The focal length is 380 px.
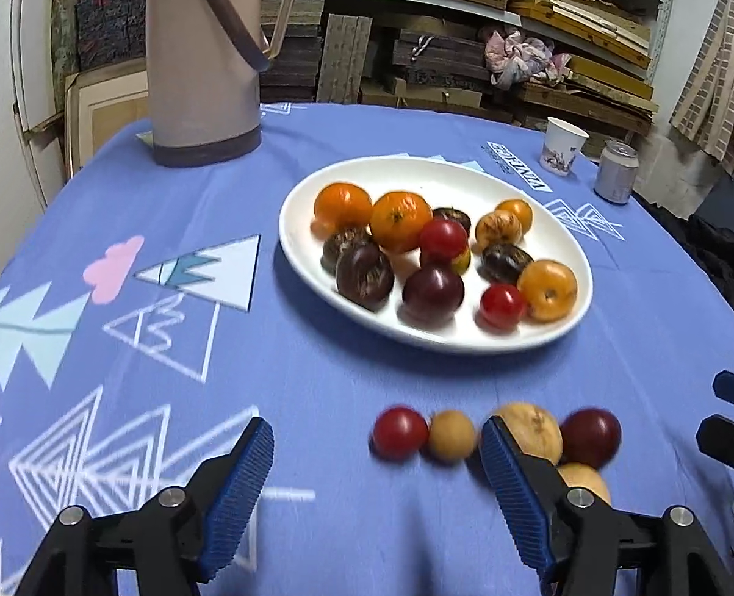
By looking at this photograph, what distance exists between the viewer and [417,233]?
24.8 centimetres

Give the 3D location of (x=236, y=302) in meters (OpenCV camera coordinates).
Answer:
(-0.092, 0.002, 0.255)

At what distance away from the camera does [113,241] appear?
295 millimetres

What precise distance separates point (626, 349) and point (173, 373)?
34.3 cm

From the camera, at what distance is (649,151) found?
52.28 inches

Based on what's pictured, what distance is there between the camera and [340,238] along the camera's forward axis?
0.882ft

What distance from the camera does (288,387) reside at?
20.9 centimetres

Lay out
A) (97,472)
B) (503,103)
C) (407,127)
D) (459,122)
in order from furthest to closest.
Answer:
(503,103), (459,122), (407,127), (97,472)

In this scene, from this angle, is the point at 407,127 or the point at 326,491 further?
the point at 407,127

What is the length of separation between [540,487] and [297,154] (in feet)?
1.53

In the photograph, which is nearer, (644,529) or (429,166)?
(644,529)

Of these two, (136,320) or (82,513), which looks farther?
(136,320)

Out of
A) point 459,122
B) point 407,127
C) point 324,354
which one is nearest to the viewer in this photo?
point 324,354

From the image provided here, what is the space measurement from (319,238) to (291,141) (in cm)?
26.2

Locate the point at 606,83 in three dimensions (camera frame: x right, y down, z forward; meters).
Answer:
(1.006, -0.945, 1.171)

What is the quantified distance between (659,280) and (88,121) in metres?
1.70

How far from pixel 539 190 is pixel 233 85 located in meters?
0.42

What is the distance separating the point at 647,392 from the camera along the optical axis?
229 mm

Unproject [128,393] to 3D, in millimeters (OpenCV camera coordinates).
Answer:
(-146, 55, 190)

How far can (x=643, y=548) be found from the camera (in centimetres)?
5.3

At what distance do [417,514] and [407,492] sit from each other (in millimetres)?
13

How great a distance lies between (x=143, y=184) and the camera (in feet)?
1.26

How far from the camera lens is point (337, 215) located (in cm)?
28.2
